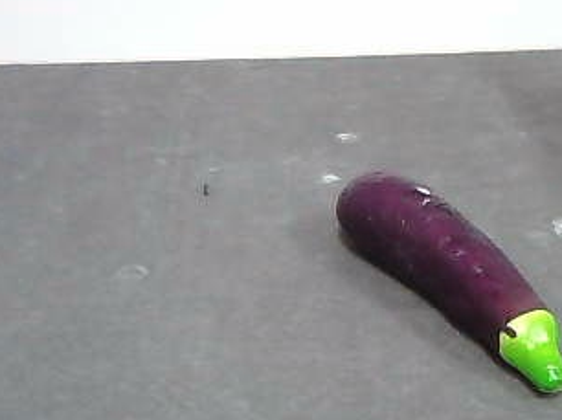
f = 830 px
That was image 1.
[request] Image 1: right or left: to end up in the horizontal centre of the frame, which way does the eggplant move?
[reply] left
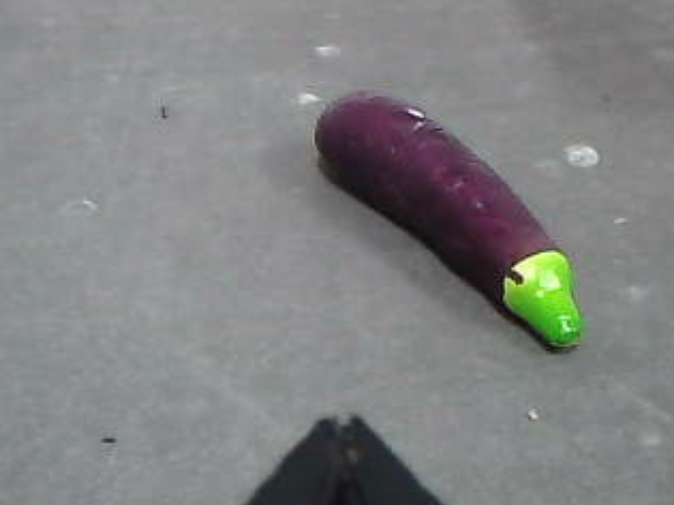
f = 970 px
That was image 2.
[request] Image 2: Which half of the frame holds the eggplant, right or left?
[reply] right
